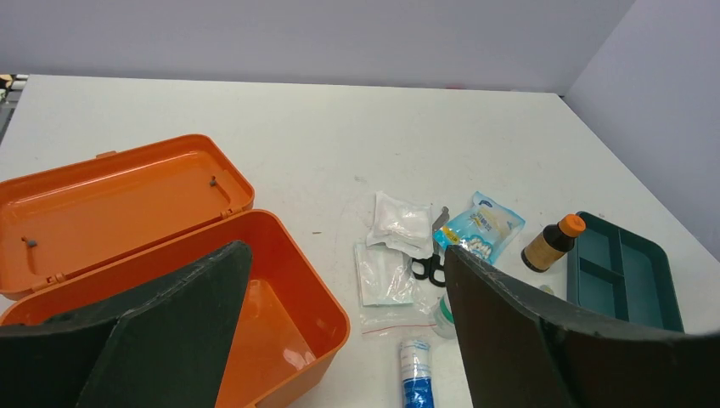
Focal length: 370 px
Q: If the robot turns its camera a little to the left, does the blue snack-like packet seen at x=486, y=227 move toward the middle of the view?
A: no
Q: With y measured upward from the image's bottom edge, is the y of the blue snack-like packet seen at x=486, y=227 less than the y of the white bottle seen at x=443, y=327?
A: no
